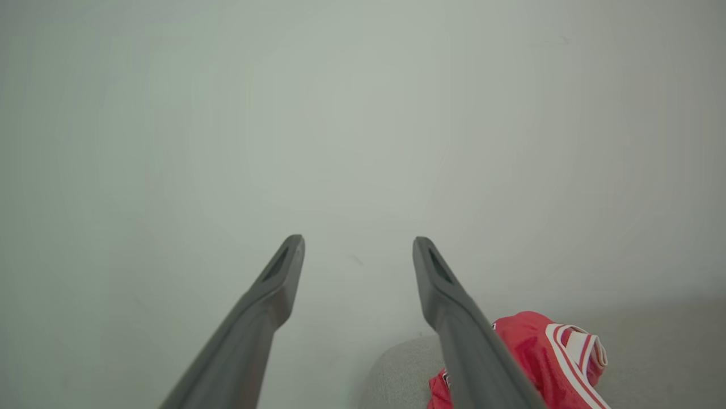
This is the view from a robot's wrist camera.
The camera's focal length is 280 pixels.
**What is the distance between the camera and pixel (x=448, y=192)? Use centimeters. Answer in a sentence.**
The distance between the lens and pixel (x=448, y=192) is 54.1 centimeters.

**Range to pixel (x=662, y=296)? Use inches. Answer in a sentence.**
The z-distance from the camera to pixel (x=662, y=296) is 24.8 inches.

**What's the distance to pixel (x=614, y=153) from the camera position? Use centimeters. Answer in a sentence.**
The distance from the camera to pixel (x=614, y=153) is 54.6 centimeters.

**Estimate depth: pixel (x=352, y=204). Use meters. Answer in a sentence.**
The range from the camera to pixel (x=352, y=204) is 0.530 meters.

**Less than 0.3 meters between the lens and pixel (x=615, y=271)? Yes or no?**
No

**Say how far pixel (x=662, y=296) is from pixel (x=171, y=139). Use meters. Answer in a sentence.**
Taking depth into account, pixel (x=662, y=296) and pixel (x=171, y=139) are 1.136 meters apart.

